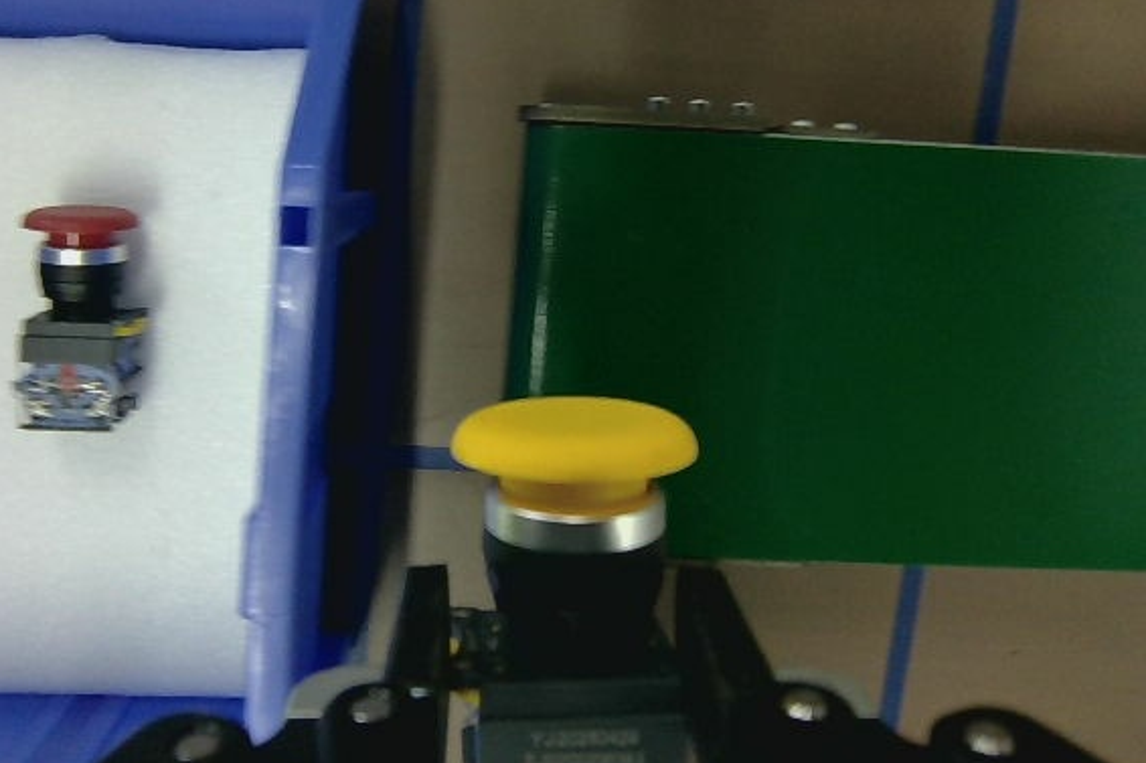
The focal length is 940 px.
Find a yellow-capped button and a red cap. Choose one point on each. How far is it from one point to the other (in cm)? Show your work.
Yellow-capped button: at (563, 454), depth ≈ 15.3 cm
Red cap: at (77, 225), depth ≈ 31.7 cm
Offset across the image ≈ 16.1 cm
Depth offset = 31.7 − 15.3 = 16.4 cm
Distance = √(offset across the image² + depth offset²) = √(16.1² + 16.4²) = 23.0 cm
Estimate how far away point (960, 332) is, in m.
0.328
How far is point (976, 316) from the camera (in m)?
0.327
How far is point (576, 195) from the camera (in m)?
0.315
